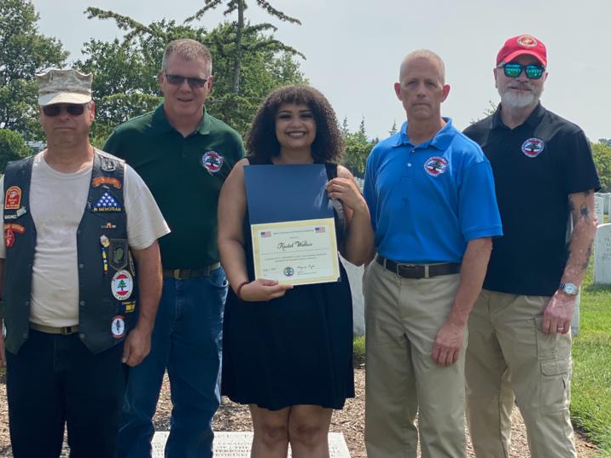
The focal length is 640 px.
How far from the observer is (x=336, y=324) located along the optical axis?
305 cm

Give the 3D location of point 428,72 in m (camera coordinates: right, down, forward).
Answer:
(0.60, -0.76, 3.10)

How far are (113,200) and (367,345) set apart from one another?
1.49 metres

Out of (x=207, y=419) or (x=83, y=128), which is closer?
(x=83, y=128)

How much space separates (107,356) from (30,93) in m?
52.6

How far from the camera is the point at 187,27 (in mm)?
6822

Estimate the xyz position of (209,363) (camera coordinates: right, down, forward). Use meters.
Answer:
(-0.56, 0.78, 3.70)

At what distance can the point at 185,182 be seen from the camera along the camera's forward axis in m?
3.56

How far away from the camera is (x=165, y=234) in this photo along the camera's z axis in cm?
333

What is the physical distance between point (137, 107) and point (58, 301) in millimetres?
5870

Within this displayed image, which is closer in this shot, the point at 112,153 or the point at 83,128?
the point at 83,128

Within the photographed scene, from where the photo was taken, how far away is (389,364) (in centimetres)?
331

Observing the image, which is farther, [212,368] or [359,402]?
[359,402]

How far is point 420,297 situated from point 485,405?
1092 millimetres

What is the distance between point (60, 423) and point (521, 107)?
2825 mm

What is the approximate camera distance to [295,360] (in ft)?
9.84

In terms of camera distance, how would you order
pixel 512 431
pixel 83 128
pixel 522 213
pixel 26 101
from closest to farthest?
pixel 83 128
pixel 522 213
pixel 512 431
pixel 26 101

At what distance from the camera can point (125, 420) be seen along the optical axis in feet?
11.9

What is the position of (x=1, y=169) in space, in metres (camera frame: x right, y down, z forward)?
(-19.18, -3.77, 40.37)

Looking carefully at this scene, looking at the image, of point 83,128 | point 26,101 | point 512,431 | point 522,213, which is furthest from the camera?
point 26,101

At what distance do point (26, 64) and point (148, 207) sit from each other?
55557 mm

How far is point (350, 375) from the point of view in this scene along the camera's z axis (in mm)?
3168

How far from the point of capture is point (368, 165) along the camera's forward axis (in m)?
3.53
